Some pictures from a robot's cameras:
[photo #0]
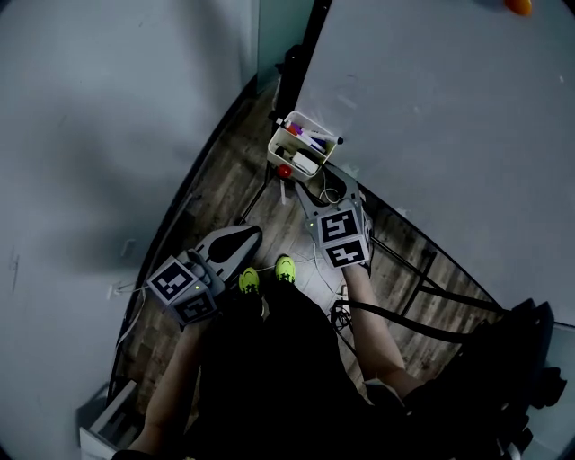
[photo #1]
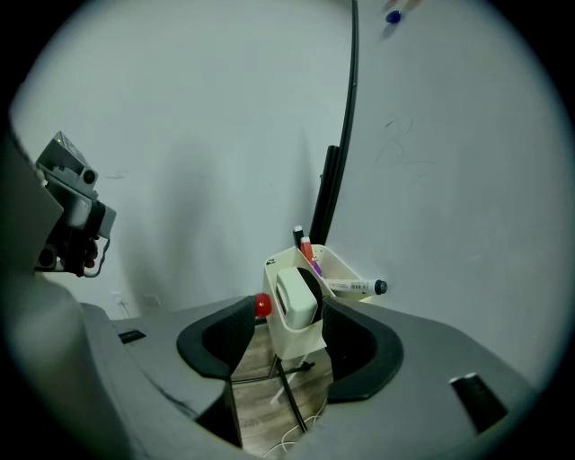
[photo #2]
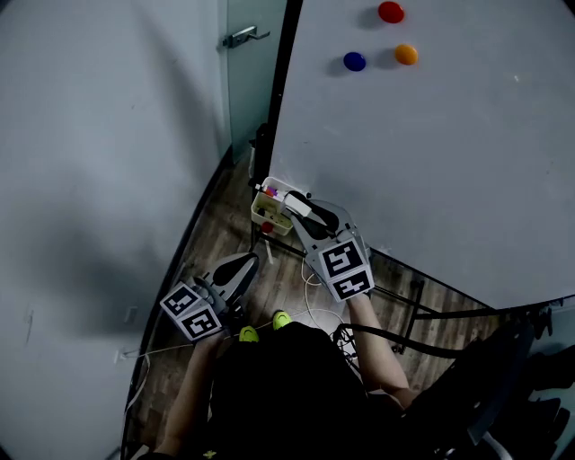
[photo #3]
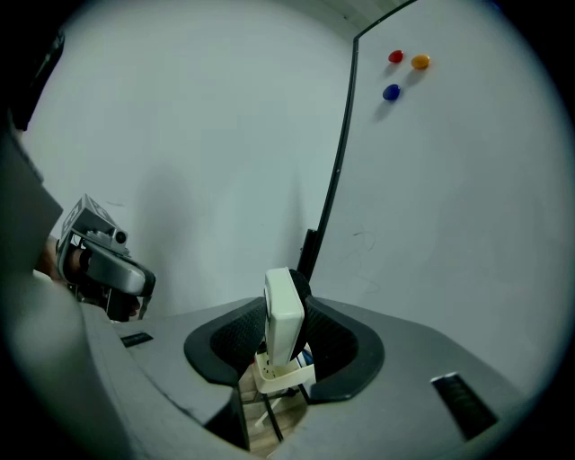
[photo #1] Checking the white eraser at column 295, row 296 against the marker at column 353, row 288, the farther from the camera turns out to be the marker.
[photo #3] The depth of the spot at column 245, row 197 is 60.7 cm.
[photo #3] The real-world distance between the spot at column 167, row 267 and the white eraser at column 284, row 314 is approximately 73.9 cm.
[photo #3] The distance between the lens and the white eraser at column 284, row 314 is 8.7 cm.
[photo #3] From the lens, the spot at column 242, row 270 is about 69.1 cm away.
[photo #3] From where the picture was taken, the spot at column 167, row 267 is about 52.2 cm away.
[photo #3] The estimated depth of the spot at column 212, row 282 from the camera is 63.6 cm.
